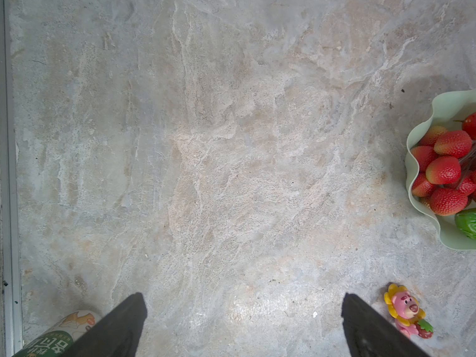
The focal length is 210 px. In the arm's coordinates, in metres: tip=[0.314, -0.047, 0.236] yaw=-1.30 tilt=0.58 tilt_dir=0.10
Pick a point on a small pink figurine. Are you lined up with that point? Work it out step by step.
Small pink figurine: pixel (406, 311)
Going straight down, the gripper lands at: (225, 233)
Gap right in the picture ≈ 0.275 m
Gap up in the picture ≈ -0.111 m
Picture right, in the arm's axes = (cos(yaw), sin(yaw)) = (cos(-1.30), sin(-1.30)) = (0.267, -0.964)
Picture up, in the arm's axes = (-sin(yaw), cos(yaw)) = (0.964, 0.267)
Move = gap right × picture right + gap up × picture up = 0.275 × (0.267, -0.964) + (-0.111) × (0.964, 0.267) = (-0.034, -0.295) m
Target = tip + move = (0.314, -0.047) + (-0.034, -0.295) = (0.280, -0.342) m
Length of the move = √((-0.034)² + (-0.295)²) = 0.297 m
Lined up (within 0.02 m)? 0.297 ≥ 0.02, so no
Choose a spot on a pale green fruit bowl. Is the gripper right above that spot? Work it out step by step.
Pale green fruit bowl: pixel (421, 126)
Going straight down, the gripper lands at: (225, 233)
Gap right in the picture ≈ 0.284 m
Gap up in the picture ≈ 0.146 m
Picture right, in the arm's axes = (cos(yaw), sin(yaw)) = (cos(-1.30), sin(-1.30)) = (0.267, -0.964)
Picture up, in the arm's axes = (-sin(yaw), cos(yaw)) = (0.964, 0.267)
Move = gap right × picture right + gap up × picture up = 0.284 × (0.267, -0.964) + 0.146 × (0.964, 0.267) = (0.217, -0.235) m
Target = tip + move = (0.314, -0.047) + (0.217, -0.235) = (0.531, -0.282) m
Length of the move = √(0.217² + (-0.235)²) = 0.320 m
Lined up (within 0.02 m)? 0.320 ≥ 0.02, so no
